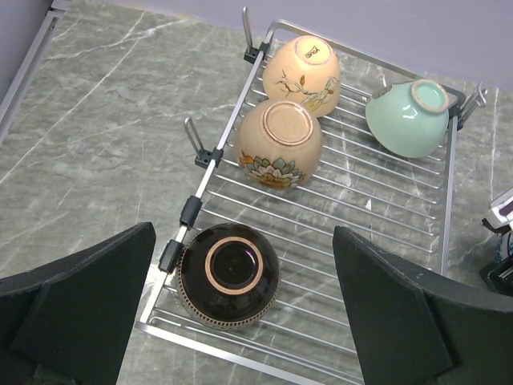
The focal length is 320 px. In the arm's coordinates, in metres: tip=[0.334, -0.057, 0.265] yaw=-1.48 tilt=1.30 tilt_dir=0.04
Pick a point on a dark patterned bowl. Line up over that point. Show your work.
Dark patterned bowl: pixel (228, 268)
Spot straight below the gripper: (218, 279)
Offset right in the image ≈ 0.008 m
Offset up in the image ≈ 0.010 m
Image right, in the arm's axes = (cos(yaw), sin(yaw)) = (cos(-1.48), sin(-1.48)) = (0.091, -0.996)
Image up, in the arm's axes = (-sin(yaw), cos(yaw)) = (0.996, 0.091)
Move = offset right × image right + offset up × image up = 0.008 × (0.091, -0.996) + 0.010 × (0.996, 0.091) = (0.011, -0.007) m
Target = tip + move = (0.334, -0.057) + (0.011, -0.007) = (0.345, -0.064) m
Distance to move = √(0.011² + (-0.007)²) = 0.013 m
Lined up before moving (within 0.02 m)? 0.013 < 0.02, so yes
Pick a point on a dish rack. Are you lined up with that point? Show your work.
Dish rack: pixel (393, 198)
Spot straight below the gripper: (218, 279)
Offset right in the image ≈ 0.256 m
Offset up in the image ≈ 0.142 m
Image right, in the arm's axes = (cos(yaw), sin(yaw)) = (cos(-1.48), sin(-1.48)) = (0.091, -0.996)
Image up, in the arm's axes = (-sin(yaw), cos(yaw)) = (0.996, 0.091)
Move = offset right × image right + offset up × image up = 0.256 × (0.091, -0.996) + 0.142 × (0.996, 0.091) = (0.165, -0.242) m
Target = tip + move = (0.334, -0.057) + (0.165, -0.242) = (0.499, -0.299) m
Distance to move = √(0.165² + (-0.242)²) = 0.293 m
Lined up (within 0.02 m)? 0.293 ≥ 0.02, so no
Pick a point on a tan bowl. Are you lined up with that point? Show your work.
Tan bowl: pixel (301, 74)
Spot straight below the gripper: (218, 279)
Offset right in the image ≈ 0.086 m
Offset up in the image ≈ 0.253 m
Image right, in the arm's axes = (cos(yaw), sin(yaw)) = (cos(-1.48), sin(-1.48)) = (0.091, -0.996)
Image up, in the arm's axes = (-sin(yaw), cos(yaw)) = (0.996, 0.091)
Move = offset right × image right + offset up × image up = 0.086 × (0.091, -0.996) + 0.253 × (0.996, 0.091) = (0.260, -0.063) m
Target = tip + move = (0.334, -0.057) + (0.260, -0.063) = (0.594, -0.120) m
Distance to move = √(0.260² + (-0.063)²) = 0.268 m
Lined up (within 0.02 m)? 0.268 ≥ 0.02, so no
